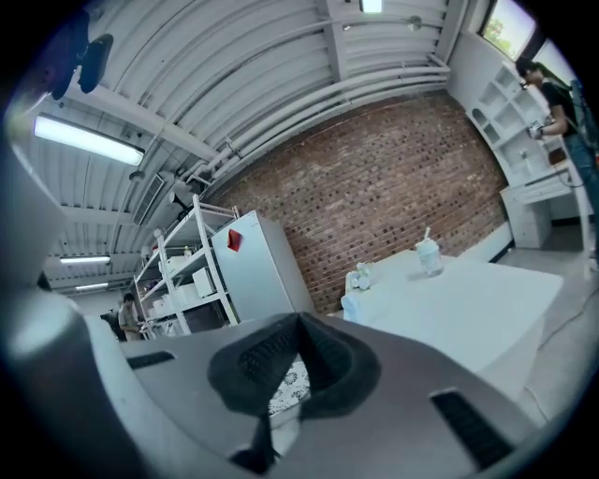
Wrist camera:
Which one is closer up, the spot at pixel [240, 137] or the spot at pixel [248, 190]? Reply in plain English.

Of the two, the spot at pixel [240, 137] and the spot at pixel [248, 190], the one nearest the camera is the spot at pixel [240, 137].

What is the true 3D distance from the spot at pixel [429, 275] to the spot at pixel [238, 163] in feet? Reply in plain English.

distance from the spot at pixel [429, 275] to the spot at pixel [238, 163] is roughly 7.1 ft

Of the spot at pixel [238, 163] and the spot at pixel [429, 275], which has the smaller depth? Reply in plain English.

Of the spot at pixel [429, 275] and the spot at pixel [238, 163], the one nearer the lens is the spot at pixel [429, 275].

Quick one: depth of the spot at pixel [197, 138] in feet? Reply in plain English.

The distance between the lens and the spot at pixel [197, 138] is 4.5 ft.

